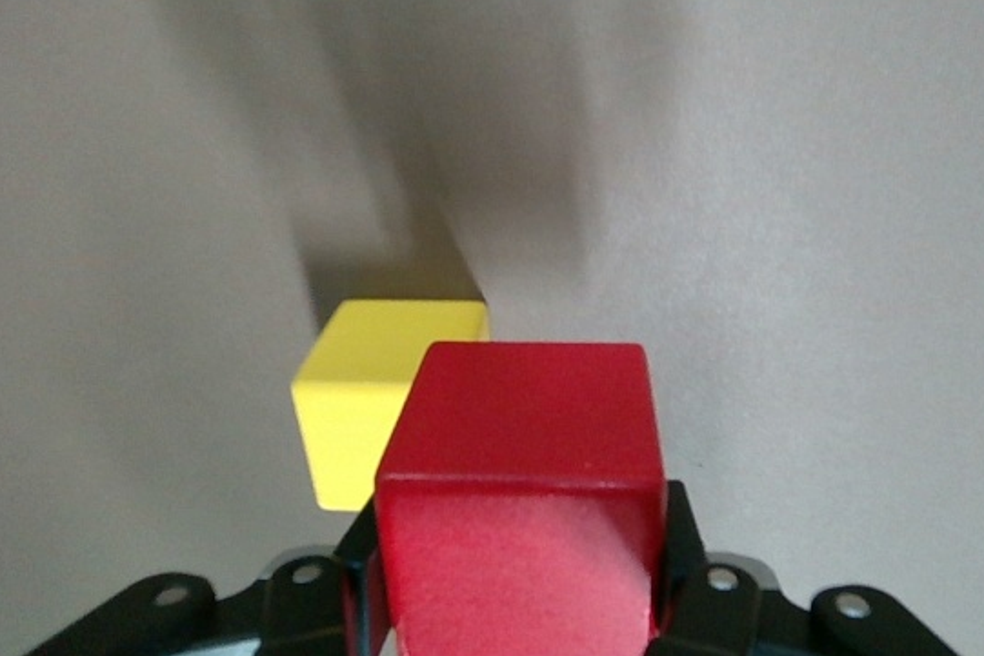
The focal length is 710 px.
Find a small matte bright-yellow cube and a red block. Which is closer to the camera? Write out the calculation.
Small matte bright-yellow cube: at (350, 387), depth ≈ 19.3 cm
Red block: at (521, 475), depth ≈ 11.9 cm
Depths: 11.9 < 19.3
Closer: red block
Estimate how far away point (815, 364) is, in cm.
25.0
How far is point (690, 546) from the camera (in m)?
0.13
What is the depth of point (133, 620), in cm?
10.1
